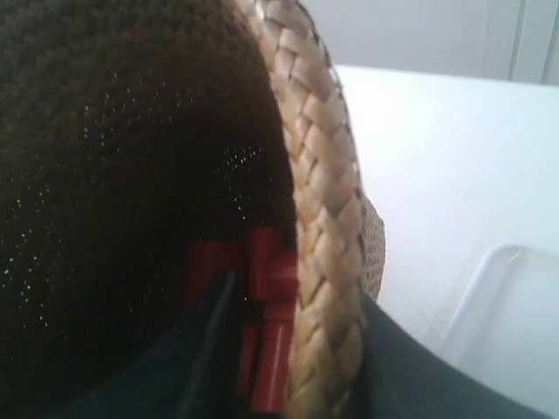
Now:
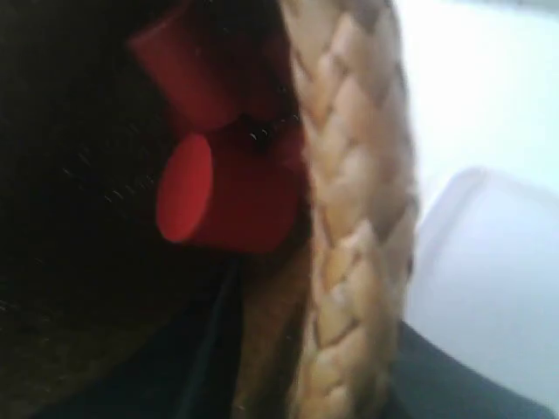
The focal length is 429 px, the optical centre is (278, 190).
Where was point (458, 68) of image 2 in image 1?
[482, 143]
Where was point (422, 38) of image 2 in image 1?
[443, 119]
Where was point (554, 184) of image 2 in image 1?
out of view
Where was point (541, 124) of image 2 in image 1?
out of view
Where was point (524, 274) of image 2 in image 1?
out of view
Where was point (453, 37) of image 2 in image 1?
[474, 115]
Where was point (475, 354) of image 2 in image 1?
out of view
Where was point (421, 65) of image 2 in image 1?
[444, 143]
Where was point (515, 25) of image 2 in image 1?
[534, 101]
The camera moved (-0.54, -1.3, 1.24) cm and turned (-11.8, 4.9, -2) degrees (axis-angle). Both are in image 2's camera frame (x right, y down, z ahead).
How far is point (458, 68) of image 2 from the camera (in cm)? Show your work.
Match in image 1: (482, 143)
Lens distortion: small
Corrected for the turn = (482, 143) rotated by (11.8, -4.9, 2) degrees = (449, 60)
Parallax in x = 449 - 458 = -9 px, too small to triangulate
Depth ≈ 47.4 cm
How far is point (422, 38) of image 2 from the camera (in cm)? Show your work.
Match in image 1: (443, 119)
Lens distortion: small
Corrected for the turn = (443, 119) rotated by (11.8, -4.9, 2) degrees = (414, 33)
Parallax in x = 414 - 422 = -8 px, too small to triangulate
Depth ≈ 50.7 cm
